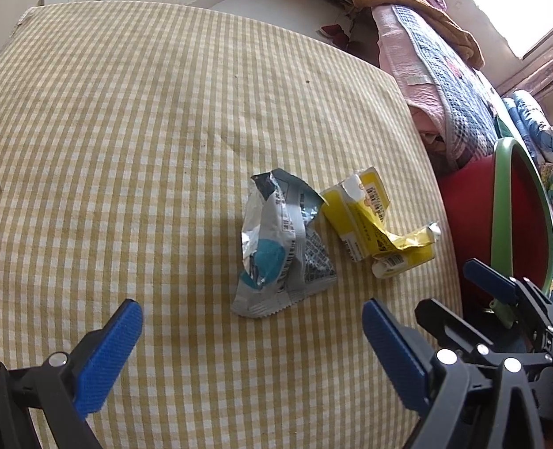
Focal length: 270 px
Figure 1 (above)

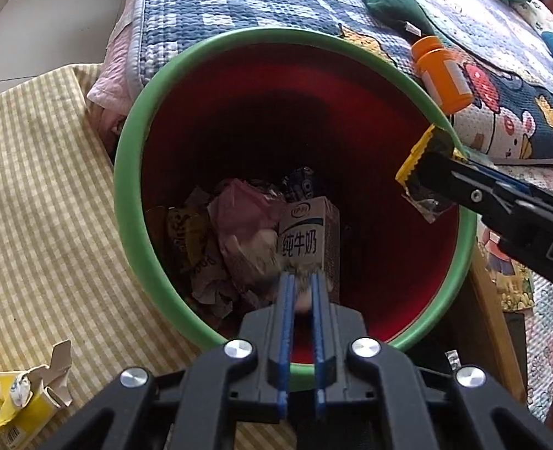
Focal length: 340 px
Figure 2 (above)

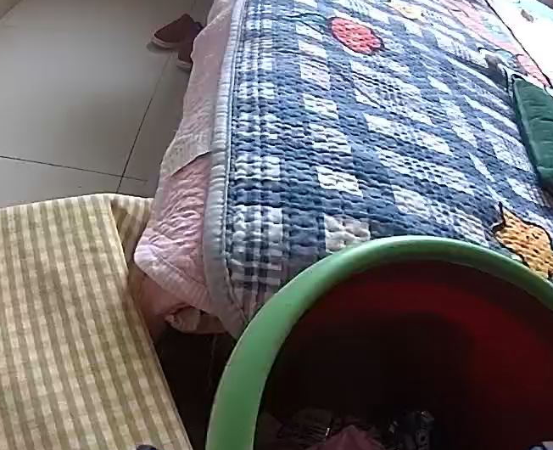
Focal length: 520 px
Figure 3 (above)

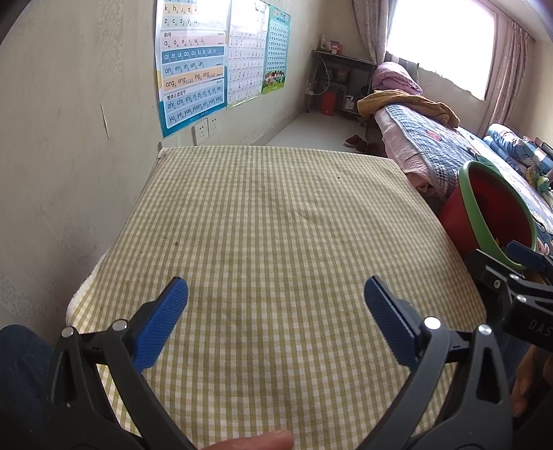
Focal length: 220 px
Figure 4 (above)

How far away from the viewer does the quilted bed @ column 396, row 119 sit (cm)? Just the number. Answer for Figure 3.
51.9
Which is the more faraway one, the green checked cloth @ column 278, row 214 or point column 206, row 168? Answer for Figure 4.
point column 206, row 168
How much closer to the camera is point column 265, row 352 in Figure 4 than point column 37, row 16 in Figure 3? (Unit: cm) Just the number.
129.3
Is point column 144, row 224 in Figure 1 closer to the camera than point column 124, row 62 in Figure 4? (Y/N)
Y
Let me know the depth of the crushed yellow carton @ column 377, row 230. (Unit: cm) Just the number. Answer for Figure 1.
17.1
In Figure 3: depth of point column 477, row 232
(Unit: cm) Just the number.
41.9
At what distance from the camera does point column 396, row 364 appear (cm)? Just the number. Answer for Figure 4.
16.7
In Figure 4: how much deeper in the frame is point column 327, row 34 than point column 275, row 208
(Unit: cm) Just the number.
143.5
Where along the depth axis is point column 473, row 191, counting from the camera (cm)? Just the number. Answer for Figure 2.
12.8
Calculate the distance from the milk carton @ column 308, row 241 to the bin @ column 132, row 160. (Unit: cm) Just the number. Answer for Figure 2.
19.3
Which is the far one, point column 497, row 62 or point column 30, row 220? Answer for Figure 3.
point column 497, row 62
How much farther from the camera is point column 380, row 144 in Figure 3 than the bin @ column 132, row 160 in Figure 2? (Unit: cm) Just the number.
30.2
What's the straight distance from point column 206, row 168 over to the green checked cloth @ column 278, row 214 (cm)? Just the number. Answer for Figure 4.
17.6
